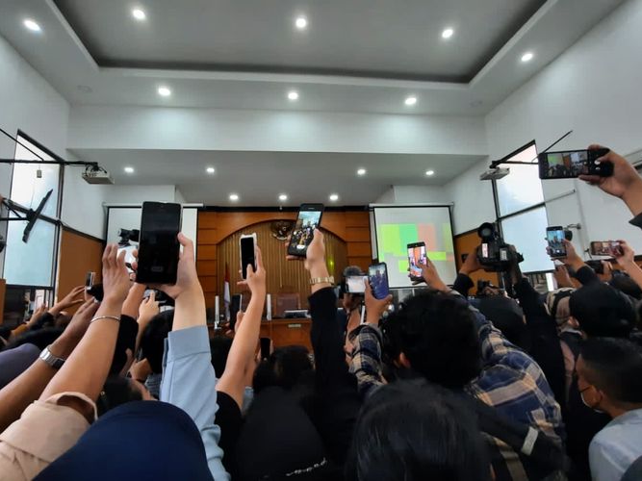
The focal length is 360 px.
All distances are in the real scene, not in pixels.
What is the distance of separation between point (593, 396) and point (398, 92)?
20.1 ft

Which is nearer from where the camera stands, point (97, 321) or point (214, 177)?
point (97, 321)

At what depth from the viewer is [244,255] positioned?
4.84 feet

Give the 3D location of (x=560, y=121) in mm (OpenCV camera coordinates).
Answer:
(3614, -1797, 5556)

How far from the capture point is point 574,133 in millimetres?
5319

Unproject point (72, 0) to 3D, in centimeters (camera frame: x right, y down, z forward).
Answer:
(-309, -298, 444)

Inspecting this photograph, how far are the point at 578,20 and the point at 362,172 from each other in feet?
13.5

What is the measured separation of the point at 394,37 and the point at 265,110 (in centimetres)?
253

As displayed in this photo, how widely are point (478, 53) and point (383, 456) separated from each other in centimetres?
682

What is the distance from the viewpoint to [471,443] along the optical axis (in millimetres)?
480

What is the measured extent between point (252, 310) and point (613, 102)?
18.8 ft

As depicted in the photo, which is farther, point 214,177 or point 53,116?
point 214,177

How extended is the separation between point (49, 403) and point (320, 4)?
541 cm

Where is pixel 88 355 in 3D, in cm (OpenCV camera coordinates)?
(-43, 21, 66)

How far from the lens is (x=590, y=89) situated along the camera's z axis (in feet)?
16.6

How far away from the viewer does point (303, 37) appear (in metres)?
5.33

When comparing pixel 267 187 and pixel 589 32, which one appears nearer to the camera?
pixel 589 32

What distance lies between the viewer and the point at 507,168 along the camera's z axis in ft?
20.2

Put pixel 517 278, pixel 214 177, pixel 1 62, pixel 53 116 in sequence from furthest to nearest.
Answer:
pixel 214 177 → pixel 53 116 → pixel 1 62 → pixel 517 278

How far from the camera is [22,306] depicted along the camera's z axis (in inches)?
193

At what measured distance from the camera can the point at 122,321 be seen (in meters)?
1.02

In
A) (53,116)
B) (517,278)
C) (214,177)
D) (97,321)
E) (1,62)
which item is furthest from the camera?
(214,177)

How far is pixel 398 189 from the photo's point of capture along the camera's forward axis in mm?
8594
